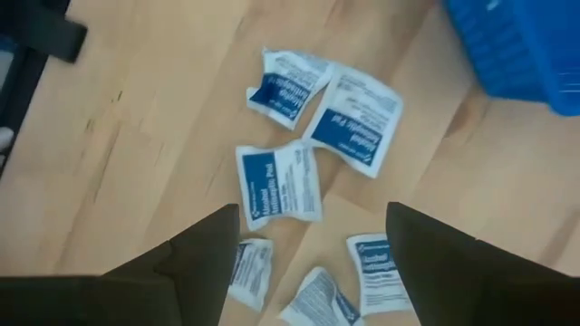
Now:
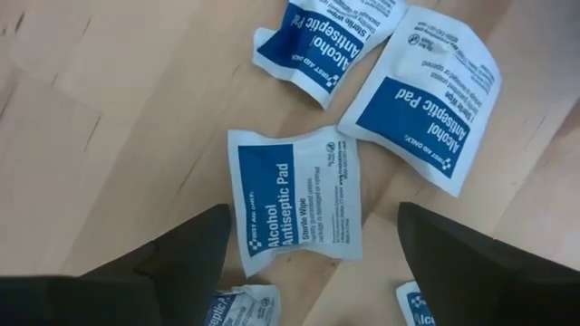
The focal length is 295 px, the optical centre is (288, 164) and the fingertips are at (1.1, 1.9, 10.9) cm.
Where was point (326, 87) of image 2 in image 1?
[290, 117]
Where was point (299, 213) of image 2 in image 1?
[282, 193]
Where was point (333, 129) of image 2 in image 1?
[298, 141]
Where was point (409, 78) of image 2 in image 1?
[339, 108]
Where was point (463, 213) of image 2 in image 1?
[384, 189]
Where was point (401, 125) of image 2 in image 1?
[336, 137]
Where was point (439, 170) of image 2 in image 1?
[362, 162]
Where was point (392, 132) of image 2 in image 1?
[331, 141]
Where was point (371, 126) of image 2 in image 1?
[319, 138]
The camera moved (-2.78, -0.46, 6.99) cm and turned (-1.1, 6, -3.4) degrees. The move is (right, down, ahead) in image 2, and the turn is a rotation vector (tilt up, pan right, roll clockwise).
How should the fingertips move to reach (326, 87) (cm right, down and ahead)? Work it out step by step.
Match in image 1: (290, 117)
Lens distortion: small
Corrected for the turn = (290, 117) rotated by (1.1, -6, 3.4) degrees = (262, 110)
Parallax in x = 262 - 326 = -64 px
Pixels from centre = 262 - 288 = -26 px
Depth = (focal length * move right - pixels from centre * move ahead) / parallax = (295 * (-2.78) - (-26) * 6.99) / (-64) = (-820.1 - (-181.74)) / (-64) = -638.36 / (-64) = 10.0 cm
Right of the camera = (x - centre x) * depth / focal length = (326 - 288) * 10.0 / 295 = 1.3 cm
Down from the camera = (y - centre y) * depth / focal length = (87 - 164) * 10.0 / 295 = -2.6 cm
Offset = (right, down, depth) - fingertips = (1.3, -2.6, 10.0) - (1.1, 1.9, 10.9) = (0.2, -4.5, -0.9) cm
Would closing now pinch that exact spot? no
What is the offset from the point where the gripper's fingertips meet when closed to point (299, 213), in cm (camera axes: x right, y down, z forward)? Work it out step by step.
Match in image 1: (282, 193)
Lens distortion: small
Corrected for the turn = (282, 193) rotated by (1.1, -6, 3.4) degrees = (249, 186)
Parallax in x = 249 - 299 = -50 px
Pixels from centre = 249 - 288 = -39 px
Depth = (focal length * move right - pixels from centre * move ahead) / parallax = (295 * (-2.78) - (-39) * 6.99) / (-50) = (-820.1 - (-272.61)) / (-50) = -547.49 / (-50) = 10.9 cm
Right of the camera = (x - centre x) * depth / focal length = (299 - 288) * 10.9 / 295 = 0.4 cm
Down from the camera = (y - centre y) * depth / focal length = (213 - 164) * 10.9 / 295 = 1.8 cm
Offset = (right, down, depth) - fingertips = (0.4, 1.8, 10.9) - (1.1, 1.9, 10.9) = (-0.7, -0.1, 0.0) cm
Would closing now pinch that exact spot? yes
